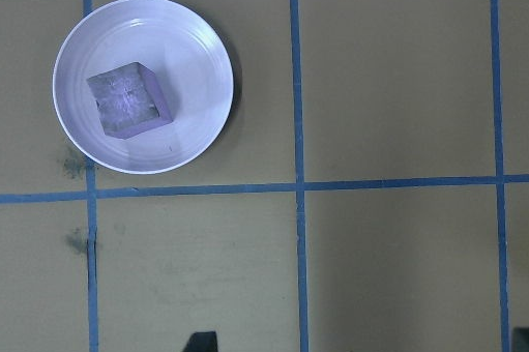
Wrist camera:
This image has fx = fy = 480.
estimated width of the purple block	7.0 cm
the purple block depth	49.6 cm
